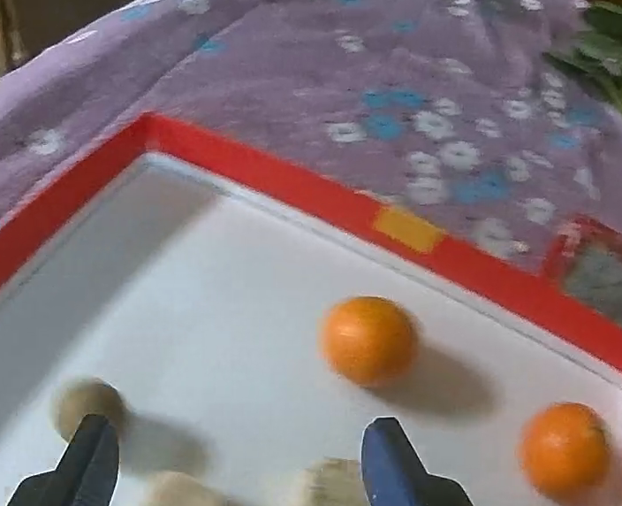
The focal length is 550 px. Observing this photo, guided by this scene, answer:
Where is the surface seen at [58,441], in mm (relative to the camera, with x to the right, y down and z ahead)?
(-78, 59, 150)

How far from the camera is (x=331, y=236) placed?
23.4cm

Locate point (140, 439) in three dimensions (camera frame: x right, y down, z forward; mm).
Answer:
(-53, 58, 157)

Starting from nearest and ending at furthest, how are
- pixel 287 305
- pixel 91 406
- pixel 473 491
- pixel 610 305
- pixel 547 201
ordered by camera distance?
1. pixel 91 406
2. pixel 473 491
3. pixel 287 305
4. pixel 610 305
5. pixel 547 201

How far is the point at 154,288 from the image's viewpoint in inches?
7.77

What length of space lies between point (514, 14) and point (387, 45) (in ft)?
0.698

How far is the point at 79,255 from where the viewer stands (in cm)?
19.9

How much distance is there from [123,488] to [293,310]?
0.298ft

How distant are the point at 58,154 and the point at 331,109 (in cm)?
15.2

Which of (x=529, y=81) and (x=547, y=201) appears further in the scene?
(x=529, y=81)

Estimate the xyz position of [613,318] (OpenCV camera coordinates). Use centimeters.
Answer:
(15.7, 3.0, 24.8)

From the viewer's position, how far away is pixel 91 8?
94.0 centimetres

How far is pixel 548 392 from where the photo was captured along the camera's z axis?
0.677 feet

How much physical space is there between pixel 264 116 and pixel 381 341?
16.2 centimetres

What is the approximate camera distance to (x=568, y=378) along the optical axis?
0.214m

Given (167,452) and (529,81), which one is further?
(529,81)

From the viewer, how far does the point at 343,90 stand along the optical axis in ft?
1.052

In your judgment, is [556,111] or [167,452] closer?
[167,452]

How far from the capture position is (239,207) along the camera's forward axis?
0.236m

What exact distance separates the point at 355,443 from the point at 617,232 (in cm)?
21.8

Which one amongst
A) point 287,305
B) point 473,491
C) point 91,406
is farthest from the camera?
point 287,305

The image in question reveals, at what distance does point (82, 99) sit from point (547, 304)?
0.245 meters

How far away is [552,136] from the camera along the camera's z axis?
0.351m
